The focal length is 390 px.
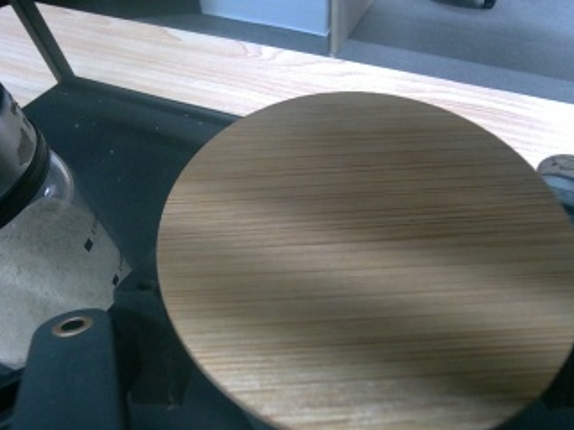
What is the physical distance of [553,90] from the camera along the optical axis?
1.267 meters

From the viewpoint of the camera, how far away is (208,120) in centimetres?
25.0

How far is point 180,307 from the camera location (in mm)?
66

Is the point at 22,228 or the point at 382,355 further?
the point at 22,228

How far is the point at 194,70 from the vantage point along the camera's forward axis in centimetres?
31.3

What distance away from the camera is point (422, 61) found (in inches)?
55.90

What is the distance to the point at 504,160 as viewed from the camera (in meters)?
0.080

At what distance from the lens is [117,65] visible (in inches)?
12.74

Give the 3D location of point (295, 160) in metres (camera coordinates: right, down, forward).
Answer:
(0.002, -0.012, 0.083)

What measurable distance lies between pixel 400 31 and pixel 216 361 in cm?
176.1

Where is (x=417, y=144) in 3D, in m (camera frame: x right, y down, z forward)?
(0.029, -0.015, 0.084)

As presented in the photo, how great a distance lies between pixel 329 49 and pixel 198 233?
1.613 metres

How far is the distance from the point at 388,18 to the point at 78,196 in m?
1.799

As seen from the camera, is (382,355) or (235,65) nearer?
(382,355)

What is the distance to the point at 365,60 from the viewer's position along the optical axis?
4.786 feet

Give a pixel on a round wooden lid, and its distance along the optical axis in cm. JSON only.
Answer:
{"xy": [372, 260], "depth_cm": 6.9}

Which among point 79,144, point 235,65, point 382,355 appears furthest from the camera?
point 235,65
